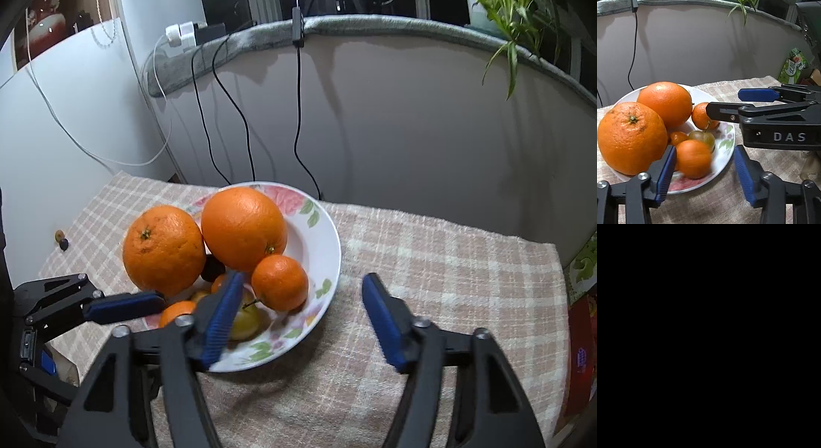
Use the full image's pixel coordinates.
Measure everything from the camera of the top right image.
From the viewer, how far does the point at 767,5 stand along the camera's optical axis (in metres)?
1.182

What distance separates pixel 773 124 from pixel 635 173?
12.4 cm

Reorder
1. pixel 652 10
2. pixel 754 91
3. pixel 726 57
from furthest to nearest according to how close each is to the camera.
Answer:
pixel 726 57 > pixel 652 10 > pixel 754 91

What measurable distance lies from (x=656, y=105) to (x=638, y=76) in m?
0.302

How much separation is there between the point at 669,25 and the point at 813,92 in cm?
38.0

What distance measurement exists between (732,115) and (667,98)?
79 mm

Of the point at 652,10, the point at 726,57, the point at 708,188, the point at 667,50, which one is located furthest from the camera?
the point at 726,57

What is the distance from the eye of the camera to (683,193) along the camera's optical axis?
147mm

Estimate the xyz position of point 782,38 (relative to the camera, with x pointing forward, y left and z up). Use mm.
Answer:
(571, -362, 359)

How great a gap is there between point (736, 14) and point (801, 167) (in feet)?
1.551

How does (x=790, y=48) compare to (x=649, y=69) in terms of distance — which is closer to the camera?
(x=649, y=69)

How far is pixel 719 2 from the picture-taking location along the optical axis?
0.342 metres

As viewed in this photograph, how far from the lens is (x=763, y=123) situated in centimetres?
8.9

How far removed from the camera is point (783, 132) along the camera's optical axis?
0.275ft

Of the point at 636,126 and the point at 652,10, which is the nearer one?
the point at 636,126

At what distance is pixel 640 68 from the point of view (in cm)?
38.5

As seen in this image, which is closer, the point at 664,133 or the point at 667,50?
the point at 664,133

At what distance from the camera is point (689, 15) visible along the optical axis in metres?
0.343

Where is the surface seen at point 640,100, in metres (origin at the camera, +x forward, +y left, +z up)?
(0.163, 0.084, 0.013)

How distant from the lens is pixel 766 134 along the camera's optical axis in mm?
90

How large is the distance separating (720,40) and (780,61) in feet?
1.388

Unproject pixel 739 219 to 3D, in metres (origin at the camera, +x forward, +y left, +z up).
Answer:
(0.129, -0.036, -0.123)

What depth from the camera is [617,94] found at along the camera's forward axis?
39.5 cm
